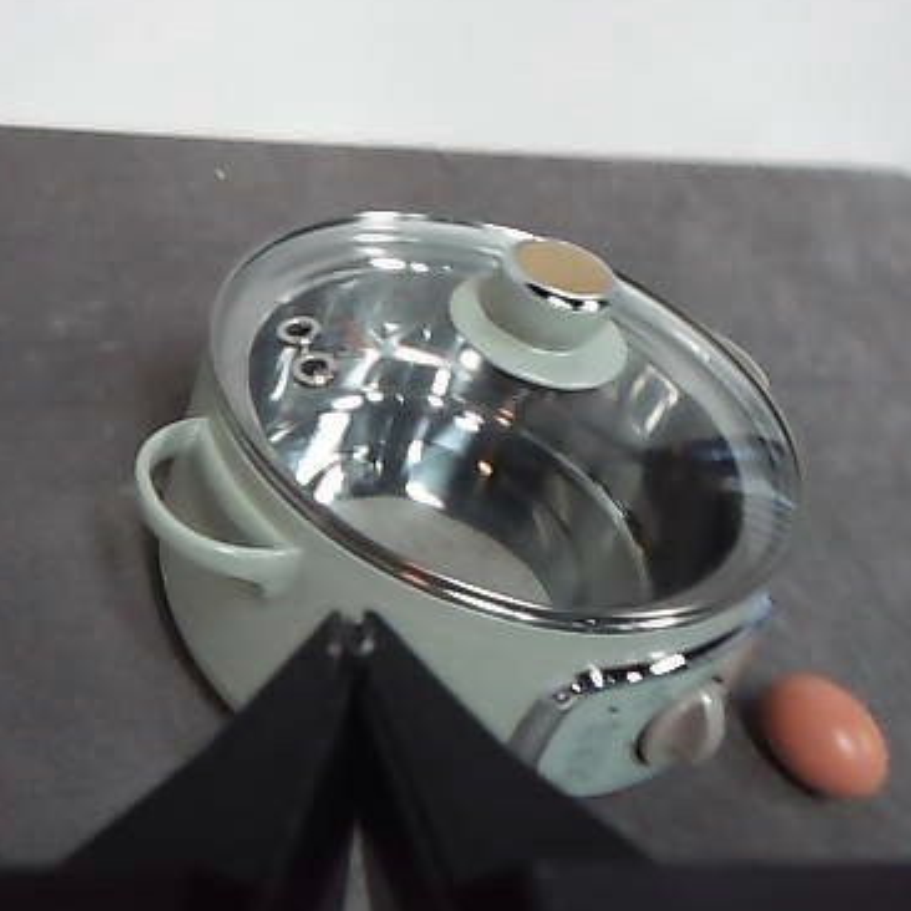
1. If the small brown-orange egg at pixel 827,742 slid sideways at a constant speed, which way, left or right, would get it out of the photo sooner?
Right.
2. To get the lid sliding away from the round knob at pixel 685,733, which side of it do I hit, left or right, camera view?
Right.
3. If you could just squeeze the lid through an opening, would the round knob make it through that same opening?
Yes.
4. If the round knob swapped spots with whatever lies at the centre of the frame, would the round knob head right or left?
Left.
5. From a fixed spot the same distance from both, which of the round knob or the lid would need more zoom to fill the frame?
The round knob.
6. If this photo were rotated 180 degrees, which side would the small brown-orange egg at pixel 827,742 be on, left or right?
Left.
